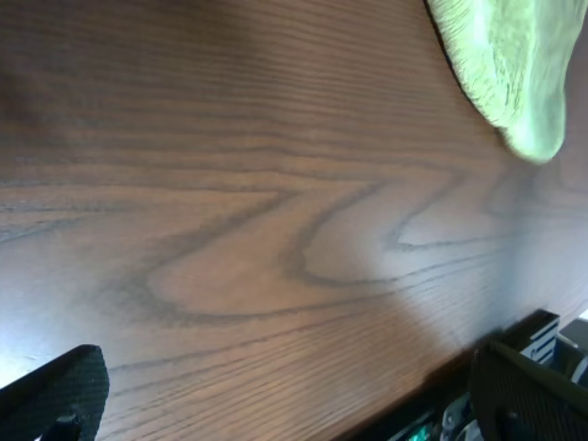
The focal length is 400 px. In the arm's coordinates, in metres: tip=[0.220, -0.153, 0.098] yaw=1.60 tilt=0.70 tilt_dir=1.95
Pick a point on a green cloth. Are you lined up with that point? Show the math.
Green cloth: pixel (507, 37)
Where the gripper would land, going straight down: (127, 250)
Error right in the image ≈ 0.316 m
Error up in the image ≈ 0.132 m
Image right, in the arm's axes = (cos(yaw), sin(yaw)) = (cos(1.60), sin(1.60)) = (-0.029, 1.000)
Image up, in the arm's axes = (-sin(yaw), cos(yaw)) = (-1.000, -0.029)
Move = error right · image right + error up · image up = 0.316 · (-0.029, 1.000) + 0.132 · (-1.000, -0.029) = (-0.141, 0.312) m
Target = tip + move = (0.220, -0.153) + (-0.141, 0.312) = (0.079, 0.159) m
Distance to move = √((-0.141)² + 0.312²) = 0.342 m
Lined up (within 0.02 m)? 0.342 ≥ 0.02, so no
